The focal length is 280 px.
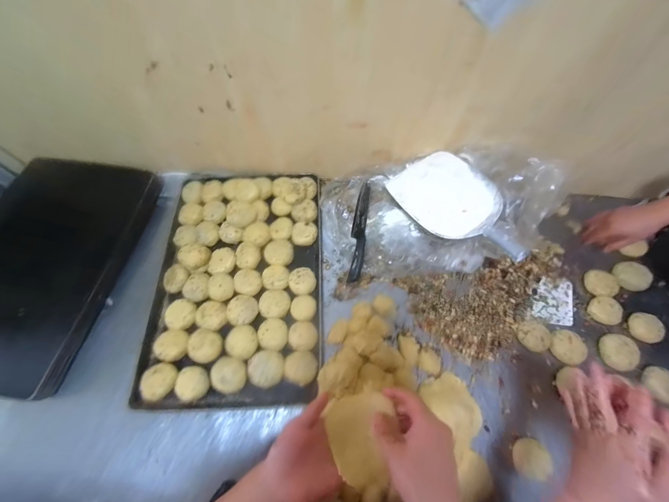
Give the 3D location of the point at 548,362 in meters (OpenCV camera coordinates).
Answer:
(0.459, 0.239, 0.605)

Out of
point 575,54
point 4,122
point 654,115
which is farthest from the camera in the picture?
point 4,122

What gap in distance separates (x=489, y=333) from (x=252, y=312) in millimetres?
533

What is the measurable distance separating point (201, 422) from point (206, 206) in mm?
499

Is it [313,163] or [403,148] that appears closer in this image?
[403,148]

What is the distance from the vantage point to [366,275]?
0.692 meters

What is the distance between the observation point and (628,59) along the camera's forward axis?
47.5 centimetres

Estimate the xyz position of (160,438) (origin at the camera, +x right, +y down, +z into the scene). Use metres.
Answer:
(-0.350, 0.377, 0.566)

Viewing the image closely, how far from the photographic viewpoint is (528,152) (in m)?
0.651

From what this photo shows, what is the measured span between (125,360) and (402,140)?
0.792 metres

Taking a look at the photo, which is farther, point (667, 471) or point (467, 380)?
point (467, 380)

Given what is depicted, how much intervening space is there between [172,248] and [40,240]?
1.049 feet

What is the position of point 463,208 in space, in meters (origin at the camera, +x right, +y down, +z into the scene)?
(0.286, -0.095, 0.625)

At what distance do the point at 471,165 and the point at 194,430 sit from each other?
804 mm

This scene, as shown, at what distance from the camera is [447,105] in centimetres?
57.1

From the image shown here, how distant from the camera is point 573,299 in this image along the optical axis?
65.3cm

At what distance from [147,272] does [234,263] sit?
8.54 inches

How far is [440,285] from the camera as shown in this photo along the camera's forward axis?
26.94 inches

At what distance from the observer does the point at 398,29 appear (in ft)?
1.520

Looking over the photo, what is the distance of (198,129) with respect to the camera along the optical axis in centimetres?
68.5

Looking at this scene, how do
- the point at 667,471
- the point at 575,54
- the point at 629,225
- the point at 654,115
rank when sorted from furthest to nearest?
the point at 629,225, the point at 654,115, the point at 575,54, the point at 667,471

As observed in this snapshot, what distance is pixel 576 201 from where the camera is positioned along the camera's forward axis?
0.791 metres

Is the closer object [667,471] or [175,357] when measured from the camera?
[667,471]
